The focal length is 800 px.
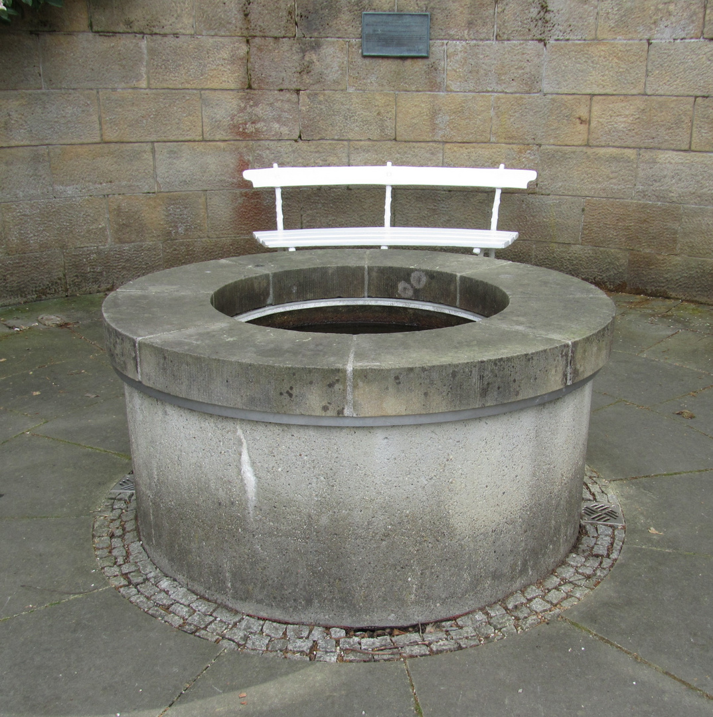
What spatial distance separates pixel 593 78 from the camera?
6.68m

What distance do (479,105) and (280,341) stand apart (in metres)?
4.84

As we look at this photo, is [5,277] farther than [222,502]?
Yes

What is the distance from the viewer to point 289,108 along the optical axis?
7008 millimetres

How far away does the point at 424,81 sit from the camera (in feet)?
22.7

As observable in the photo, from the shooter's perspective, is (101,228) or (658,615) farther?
(101,228)

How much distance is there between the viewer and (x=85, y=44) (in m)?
6.39

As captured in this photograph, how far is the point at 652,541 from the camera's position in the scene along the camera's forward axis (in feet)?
11.0

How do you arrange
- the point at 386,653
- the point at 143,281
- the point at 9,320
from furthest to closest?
the point at 9,320
the point at 143,281
the point at 386,653

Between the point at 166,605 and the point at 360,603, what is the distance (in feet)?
2.40

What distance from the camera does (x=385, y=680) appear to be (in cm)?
252

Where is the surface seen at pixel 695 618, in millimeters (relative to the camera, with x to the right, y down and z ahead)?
(1211, 929, 2842)

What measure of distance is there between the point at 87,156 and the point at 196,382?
4683 millimetres

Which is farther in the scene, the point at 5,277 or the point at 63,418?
the point at 5,277

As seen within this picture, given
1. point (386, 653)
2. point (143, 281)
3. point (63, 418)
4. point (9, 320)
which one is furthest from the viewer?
point (9, 320)

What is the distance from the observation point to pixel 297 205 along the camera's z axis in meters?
7.30

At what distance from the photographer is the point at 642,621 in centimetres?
282

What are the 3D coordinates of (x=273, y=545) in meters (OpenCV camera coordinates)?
(-0.29, 0.65, 2.75)

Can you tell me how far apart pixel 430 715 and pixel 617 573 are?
111 cm

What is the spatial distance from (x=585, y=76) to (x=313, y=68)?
2.31 meters

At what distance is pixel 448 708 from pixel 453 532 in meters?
0.58

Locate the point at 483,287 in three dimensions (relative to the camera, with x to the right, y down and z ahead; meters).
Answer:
(0.60, -0.34, 3.75)

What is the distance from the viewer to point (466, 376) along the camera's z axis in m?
2.54
